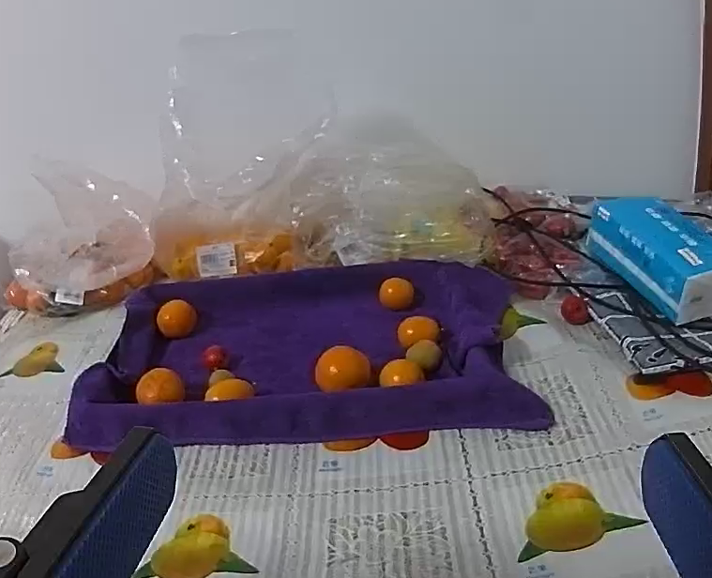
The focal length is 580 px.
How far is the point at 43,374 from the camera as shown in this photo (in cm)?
54.2

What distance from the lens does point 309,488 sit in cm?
39.0

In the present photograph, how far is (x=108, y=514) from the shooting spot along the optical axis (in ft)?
0.282

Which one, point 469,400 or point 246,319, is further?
point 246,319

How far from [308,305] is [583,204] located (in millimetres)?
367

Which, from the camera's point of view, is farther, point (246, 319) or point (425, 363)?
point (246, 319)

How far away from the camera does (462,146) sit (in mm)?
705

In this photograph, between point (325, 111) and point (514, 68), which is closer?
point (325, 111)

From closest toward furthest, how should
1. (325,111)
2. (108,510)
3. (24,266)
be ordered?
1. (108,510)
2. (325,111)
3. (24,266)

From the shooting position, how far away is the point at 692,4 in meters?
0.589

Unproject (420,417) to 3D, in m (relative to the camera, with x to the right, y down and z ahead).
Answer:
(0.047, 0.095, 0.420)

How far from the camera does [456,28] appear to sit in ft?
2.066

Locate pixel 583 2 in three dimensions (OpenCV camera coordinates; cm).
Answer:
(27.0, -34.9, 60.4)

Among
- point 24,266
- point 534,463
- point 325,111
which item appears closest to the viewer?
point 534,463

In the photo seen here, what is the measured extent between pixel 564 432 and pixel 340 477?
0.548ft

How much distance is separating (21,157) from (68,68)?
0.499 ft

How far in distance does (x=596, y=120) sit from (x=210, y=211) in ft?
1.604

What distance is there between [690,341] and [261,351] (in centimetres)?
38.9

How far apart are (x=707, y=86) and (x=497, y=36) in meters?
0.295

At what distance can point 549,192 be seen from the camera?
683 millimetres

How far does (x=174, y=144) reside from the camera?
492 millimetres

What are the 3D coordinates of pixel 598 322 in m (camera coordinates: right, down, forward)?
(0.222, 0.032, 0.499)

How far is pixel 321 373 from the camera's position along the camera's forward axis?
45.1 centimetres
